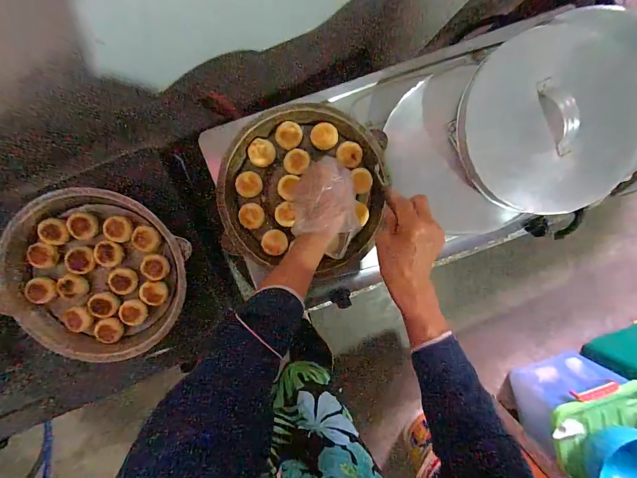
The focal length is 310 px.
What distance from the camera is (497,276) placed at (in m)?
1.212

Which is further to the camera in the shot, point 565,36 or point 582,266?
point 582,266

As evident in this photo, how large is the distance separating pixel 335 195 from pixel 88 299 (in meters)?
0.416

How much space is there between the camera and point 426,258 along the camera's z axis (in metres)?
0.355

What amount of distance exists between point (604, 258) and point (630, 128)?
1.026m

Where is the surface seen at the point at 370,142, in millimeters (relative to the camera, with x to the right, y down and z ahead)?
(79, -146, 465)

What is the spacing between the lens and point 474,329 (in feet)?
4.136

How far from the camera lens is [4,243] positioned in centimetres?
43.8

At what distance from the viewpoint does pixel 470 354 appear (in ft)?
4.220

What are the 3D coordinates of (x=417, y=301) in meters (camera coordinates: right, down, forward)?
(0.113, 0.072, 0.353)

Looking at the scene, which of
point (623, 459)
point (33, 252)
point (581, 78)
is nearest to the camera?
point (581, 78)

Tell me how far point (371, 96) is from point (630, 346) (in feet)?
4.767

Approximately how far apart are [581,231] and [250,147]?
126.2cm

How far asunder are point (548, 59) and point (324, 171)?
33.1 cm

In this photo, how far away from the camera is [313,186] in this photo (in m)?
0.399

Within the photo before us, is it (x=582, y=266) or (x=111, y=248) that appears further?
(x=582, y=266)

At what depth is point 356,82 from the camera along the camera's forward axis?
0.527 metres

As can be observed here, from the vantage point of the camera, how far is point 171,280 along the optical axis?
0.486 meters

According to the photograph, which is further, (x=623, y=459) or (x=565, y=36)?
(x=623, y=459)

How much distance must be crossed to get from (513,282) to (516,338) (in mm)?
236

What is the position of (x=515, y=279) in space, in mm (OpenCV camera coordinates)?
(771, 158, 1205)

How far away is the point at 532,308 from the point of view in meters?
1.217

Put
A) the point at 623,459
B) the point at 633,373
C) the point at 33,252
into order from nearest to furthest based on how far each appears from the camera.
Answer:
the point at 33,252 → the point at 623,459 → the point at 633,373
